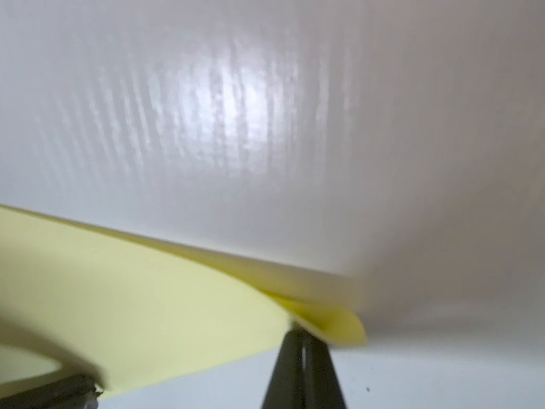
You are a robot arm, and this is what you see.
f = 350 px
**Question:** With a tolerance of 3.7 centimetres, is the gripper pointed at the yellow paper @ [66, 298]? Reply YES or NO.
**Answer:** NO

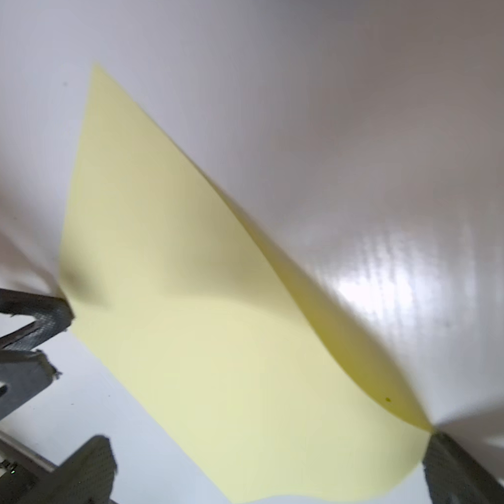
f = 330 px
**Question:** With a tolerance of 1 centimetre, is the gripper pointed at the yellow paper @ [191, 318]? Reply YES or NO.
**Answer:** NO

